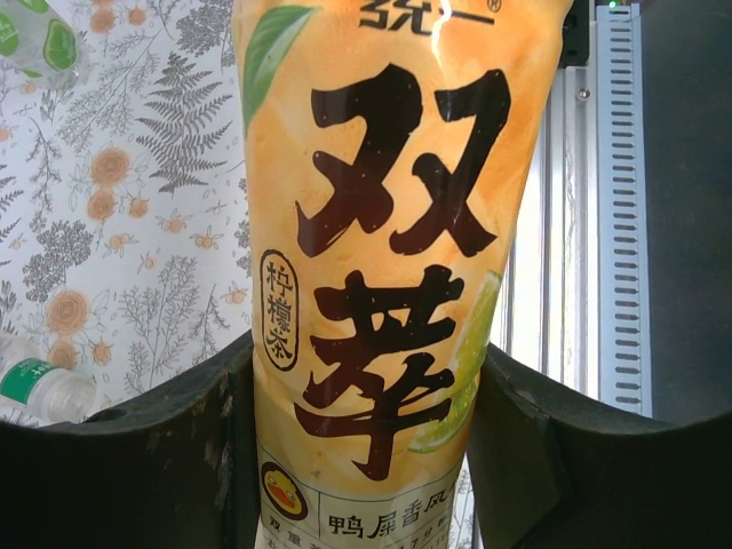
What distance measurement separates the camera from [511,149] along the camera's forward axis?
0.233ft

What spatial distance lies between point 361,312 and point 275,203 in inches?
0.92

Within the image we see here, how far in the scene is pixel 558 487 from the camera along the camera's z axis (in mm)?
68

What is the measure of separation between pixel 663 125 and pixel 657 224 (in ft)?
0.315

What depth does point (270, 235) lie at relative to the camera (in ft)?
0.259

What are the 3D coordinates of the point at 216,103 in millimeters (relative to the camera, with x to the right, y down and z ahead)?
(-146, -173, 448)

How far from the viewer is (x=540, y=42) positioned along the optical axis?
0.213ft

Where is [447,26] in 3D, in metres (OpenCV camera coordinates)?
(0.011, -0.032, 0.058)

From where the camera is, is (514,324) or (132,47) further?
(132,47)

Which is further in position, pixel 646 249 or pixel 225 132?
pixel 225 132

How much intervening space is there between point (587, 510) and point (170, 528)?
2.38 inches

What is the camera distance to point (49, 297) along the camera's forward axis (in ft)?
1.373

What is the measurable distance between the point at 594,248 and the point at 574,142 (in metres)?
0.101

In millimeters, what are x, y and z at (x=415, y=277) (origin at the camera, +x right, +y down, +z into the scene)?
(9, 0, 72)

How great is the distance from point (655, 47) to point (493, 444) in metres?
0.478

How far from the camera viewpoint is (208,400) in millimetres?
81

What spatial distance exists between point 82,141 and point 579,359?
514mm

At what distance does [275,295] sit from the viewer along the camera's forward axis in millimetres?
83

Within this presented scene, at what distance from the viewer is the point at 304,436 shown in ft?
0.292

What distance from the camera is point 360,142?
65 millimetres

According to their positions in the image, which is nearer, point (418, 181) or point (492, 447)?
point (418, 181)

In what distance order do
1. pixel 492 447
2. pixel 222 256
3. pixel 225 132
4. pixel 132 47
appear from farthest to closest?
pixel 132 47, pixel 225 132, pixel 222 256, pixel 492 447

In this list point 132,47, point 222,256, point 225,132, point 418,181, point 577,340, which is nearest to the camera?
point 418,181
